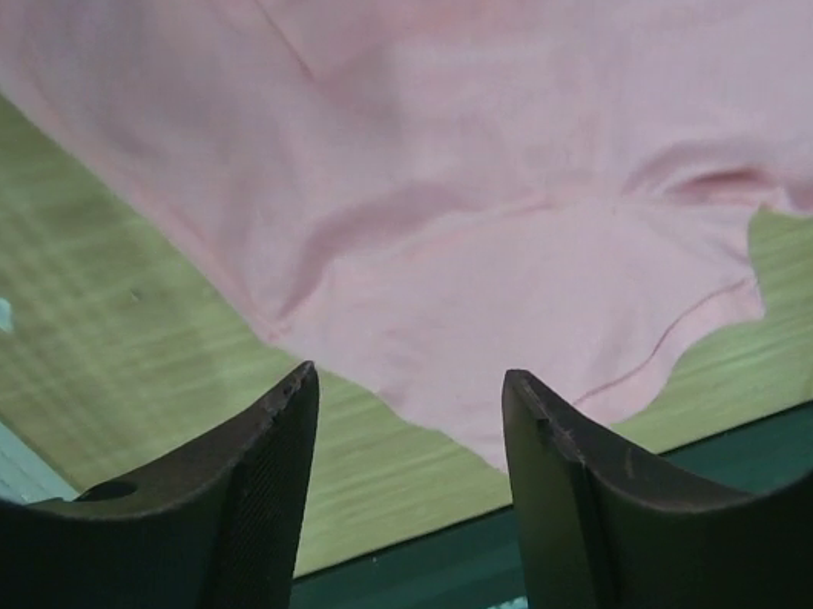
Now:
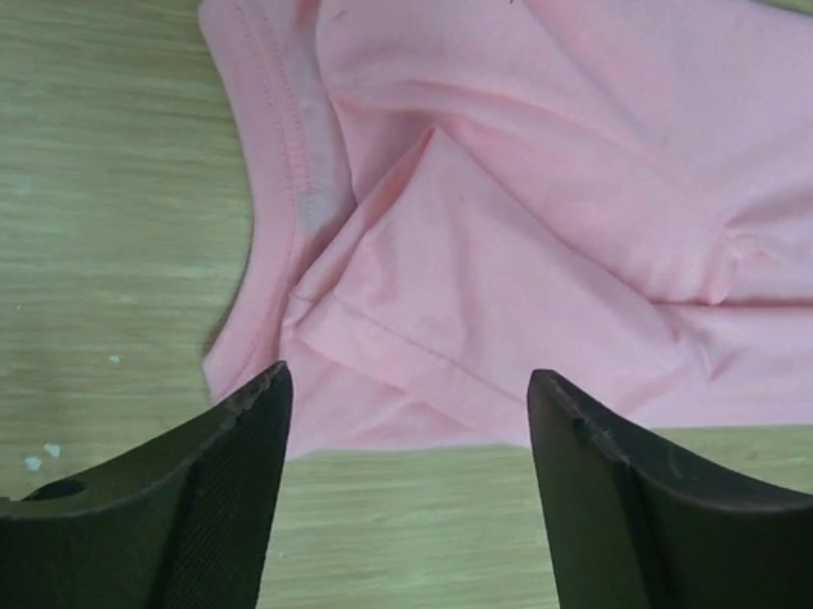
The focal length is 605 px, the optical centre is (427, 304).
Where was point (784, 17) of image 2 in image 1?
out of view
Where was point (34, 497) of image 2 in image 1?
on the gripper
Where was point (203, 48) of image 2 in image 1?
out of view
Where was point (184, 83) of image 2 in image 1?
out of view
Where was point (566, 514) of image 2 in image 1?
on the gripper
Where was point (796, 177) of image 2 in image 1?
out of view
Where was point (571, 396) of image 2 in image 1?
on the gripper
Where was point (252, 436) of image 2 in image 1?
on the gripper
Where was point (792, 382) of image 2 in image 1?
out of view
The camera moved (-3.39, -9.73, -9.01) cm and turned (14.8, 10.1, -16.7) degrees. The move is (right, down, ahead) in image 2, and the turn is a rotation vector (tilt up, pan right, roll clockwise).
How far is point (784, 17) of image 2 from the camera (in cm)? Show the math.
Match in image 1: out of view, so can't triangulate
Estimated depth ~ 24.1 cm
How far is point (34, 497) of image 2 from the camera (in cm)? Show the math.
Match in image 1: it moves with the camera, so can't triangulate
Estimated depth ~ 7.3 cm
